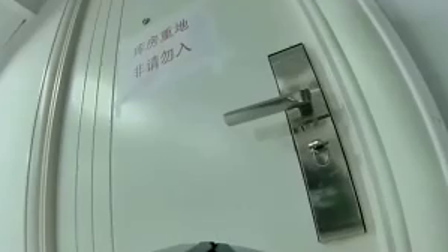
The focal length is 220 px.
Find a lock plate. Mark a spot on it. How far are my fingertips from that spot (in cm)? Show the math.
Where the fingertips would meet: pixel (210, 238), depth ≈ 10.7 cm
Lock plate: pixel (334, 203), depth ≈ 30.6 cm
Ahead = object depth - fingertip depth = 30.6 - 10.7 = 19.9 cm
Right of the fingertips ≈ 17.0 cm
Down from the fingertips ≈ 5.1 cm
Total distance = √(ahead² + right² + down²) = √(19.9² + 17.0² + 5.1²) = 26.7 cm
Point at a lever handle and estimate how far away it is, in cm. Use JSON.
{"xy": [301, 102], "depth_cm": 31.4}
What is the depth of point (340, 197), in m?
0.304
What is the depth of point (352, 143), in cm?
31.1
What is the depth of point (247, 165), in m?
0.389
